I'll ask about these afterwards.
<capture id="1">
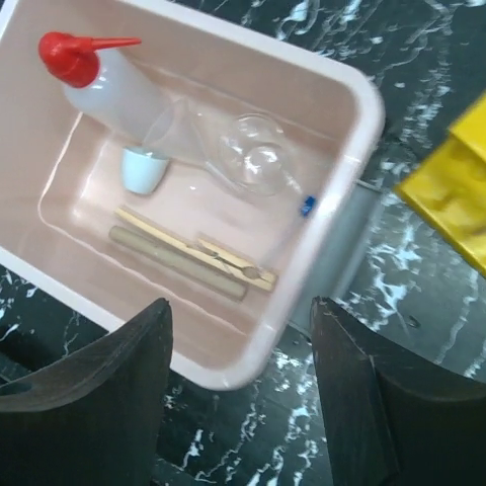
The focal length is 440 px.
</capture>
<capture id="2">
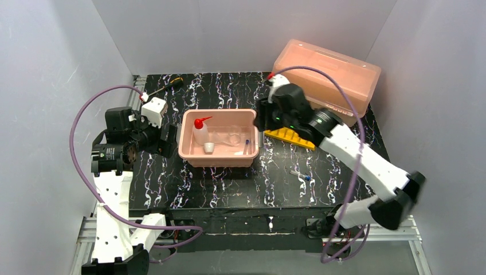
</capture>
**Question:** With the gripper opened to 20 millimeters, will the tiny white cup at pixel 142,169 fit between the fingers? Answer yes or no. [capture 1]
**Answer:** No.

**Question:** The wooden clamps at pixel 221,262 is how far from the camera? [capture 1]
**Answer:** 415 millimeters.

